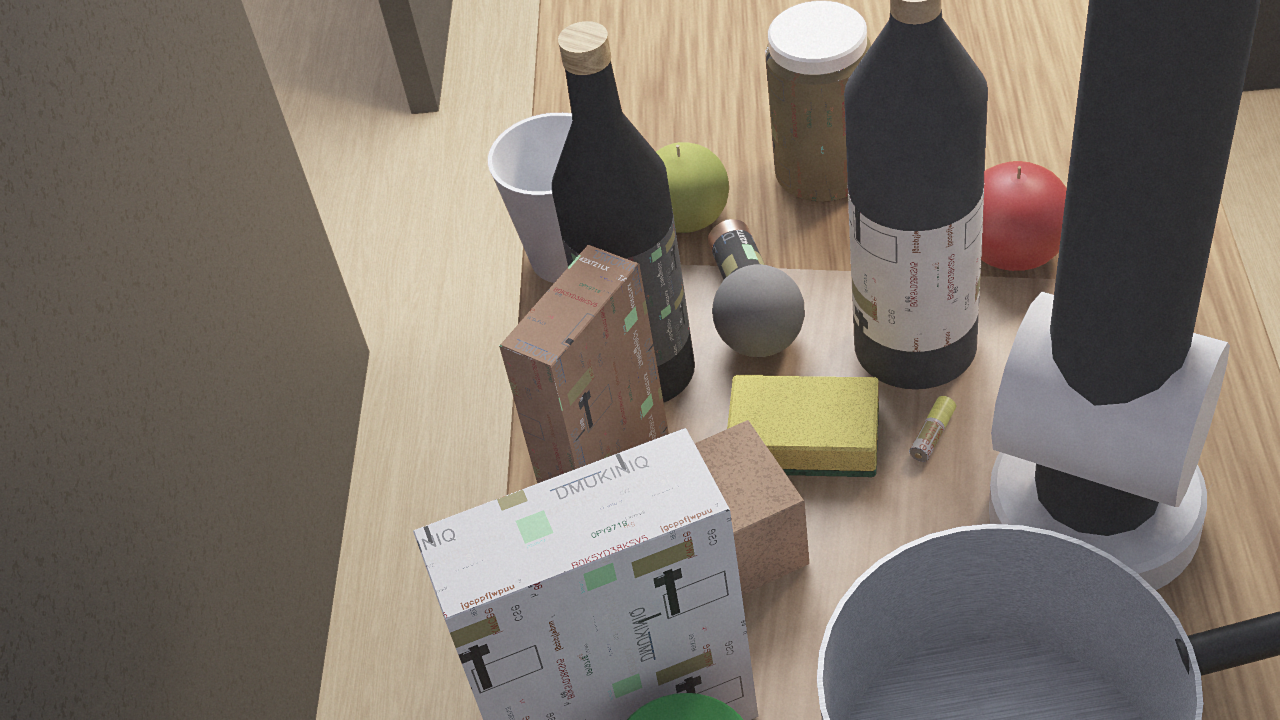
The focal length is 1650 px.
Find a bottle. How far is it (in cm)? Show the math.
Pixel: (916, 199)
Edge pixels: (848, 194), (983, 194)
Size in pixels = 983 - 848 = 135 px
Actual size ~ 8.5 cm
Distance = focal length * actual size / size in pixels = 1650 * 8.5 / 135 = 103.9 cm
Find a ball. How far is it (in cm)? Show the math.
Pixel: (758, 310)
Edge pixels: (712, 310), (804, 310)
Size in pixels = 804 - 712 = 92 px
Actual size ~ 6.5 cm
Distance = focal length * actual size / size in pixels = 1650 * 6.5 / 92 = 116.6 cm
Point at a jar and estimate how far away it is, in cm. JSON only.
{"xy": [812, 95], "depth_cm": 121.7}
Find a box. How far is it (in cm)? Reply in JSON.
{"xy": [586, 367], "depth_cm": 101.4}
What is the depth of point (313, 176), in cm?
237.2
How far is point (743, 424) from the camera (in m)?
1.073
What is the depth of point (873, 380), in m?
1.134
